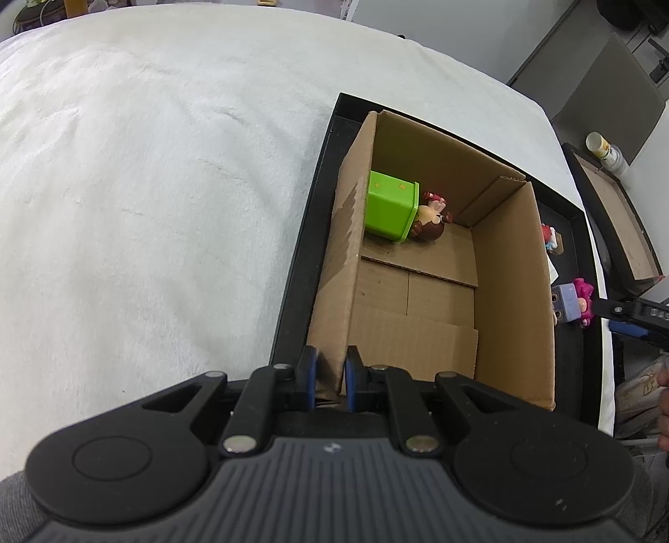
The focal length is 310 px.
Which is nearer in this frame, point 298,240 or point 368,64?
point 298,240

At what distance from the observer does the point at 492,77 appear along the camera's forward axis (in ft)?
4.175

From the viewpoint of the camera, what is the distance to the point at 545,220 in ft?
1.222

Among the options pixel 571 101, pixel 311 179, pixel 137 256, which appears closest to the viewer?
pixel 137 256

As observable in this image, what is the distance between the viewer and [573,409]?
0.285m

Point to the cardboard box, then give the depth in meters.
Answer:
[514, 267], 0.230 meters

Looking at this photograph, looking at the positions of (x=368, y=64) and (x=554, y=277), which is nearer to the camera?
(x=554, y=277)

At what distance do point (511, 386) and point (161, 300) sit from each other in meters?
0.277

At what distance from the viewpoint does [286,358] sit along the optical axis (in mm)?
215

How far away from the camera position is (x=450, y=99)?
16.69 inches

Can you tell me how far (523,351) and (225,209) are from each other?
0.878 feet

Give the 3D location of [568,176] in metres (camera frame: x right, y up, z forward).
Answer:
(0.467, 0.204, 0.460)

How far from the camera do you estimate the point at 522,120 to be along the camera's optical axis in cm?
47.5

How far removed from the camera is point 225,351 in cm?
21.5

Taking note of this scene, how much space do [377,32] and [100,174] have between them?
542 millimetres

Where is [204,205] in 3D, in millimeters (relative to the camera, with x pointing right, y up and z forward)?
(-110, 64, 249)

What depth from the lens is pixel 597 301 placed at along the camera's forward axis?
1.031ft

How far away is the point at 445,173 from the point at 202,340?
238 millimetres
